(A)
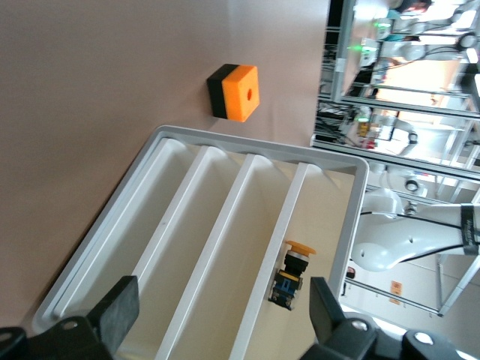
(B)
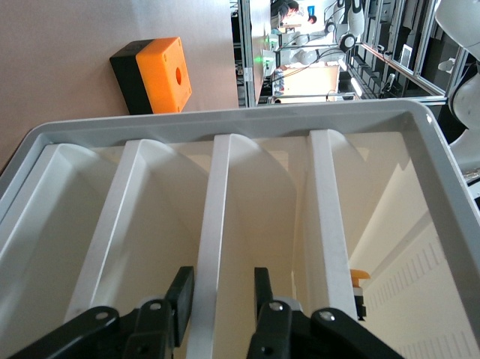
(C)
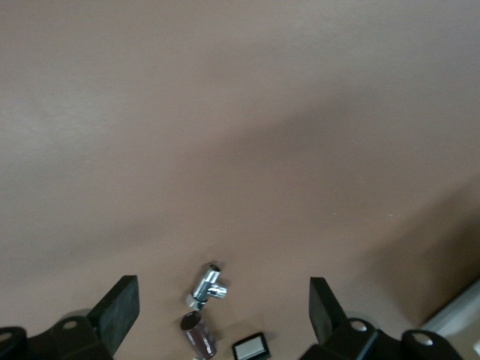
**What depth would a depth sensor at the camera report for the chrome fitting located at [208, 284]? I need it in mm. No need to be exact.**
362

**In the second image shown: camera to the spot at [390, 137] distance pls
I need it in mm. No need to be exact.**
207

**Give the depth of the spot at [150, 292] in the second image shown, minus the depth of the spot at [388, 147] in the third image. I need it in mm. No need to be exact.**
-154

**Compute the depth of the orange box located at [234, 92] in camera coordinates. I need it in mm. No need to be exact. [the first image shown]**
493

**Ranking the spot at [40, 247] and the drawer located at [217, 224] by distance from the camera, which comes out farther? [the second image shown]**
spot at [40, 247]

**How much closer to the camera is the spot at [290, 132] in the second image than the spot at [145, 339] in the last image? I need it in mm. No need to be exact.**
184

